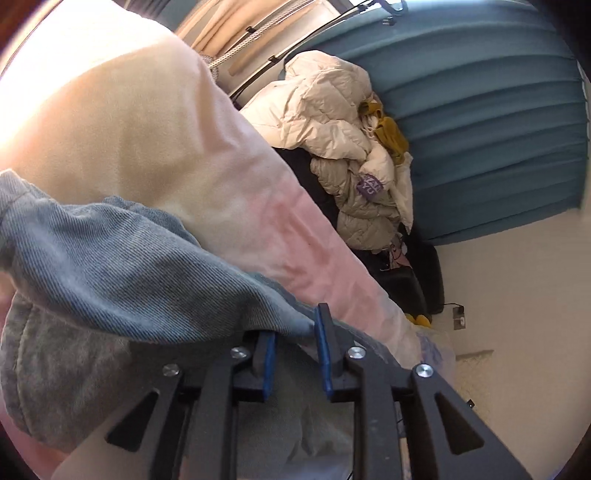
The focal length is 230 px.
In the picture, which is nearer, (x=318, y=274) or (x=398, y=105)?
(x=318, y=274)

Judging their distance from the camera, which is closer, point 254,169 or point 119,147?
point 119,147

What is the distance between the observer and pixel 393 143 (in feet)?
2.489

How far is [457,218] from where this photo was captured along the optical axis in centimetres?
141.9

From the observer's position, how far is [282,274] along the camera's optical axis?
8.88 inches

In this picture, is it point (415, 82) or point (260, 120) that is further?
point (415, 82)

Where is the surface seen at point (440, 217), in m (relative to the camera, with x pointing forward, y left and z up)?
(1.474, -1.117, 0.261)

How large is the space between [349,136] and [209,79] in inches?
26.44

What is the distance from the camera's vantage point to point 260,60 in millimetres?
686

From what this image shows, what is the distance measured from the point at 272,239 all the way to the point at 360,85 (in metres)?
0.923

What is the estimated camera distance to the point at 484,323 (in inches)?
43.30

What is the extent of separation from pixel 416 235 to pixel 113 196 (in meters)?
1.895

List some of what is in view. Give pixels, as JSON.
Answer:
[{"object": "jeans", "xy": [110, 266]}, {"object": "teal curtain", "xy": [480, 129]}]

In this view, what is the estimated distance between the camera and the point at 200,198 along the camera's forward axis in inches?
6.35

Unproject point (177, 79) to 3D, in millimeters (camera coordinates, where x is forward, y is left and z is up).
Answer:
(129, 97, 143)

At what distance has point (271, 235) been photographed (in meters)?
0.217

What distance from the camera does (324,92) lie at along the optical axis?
0.606 metres

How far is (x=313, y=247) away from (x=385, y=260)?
993mm
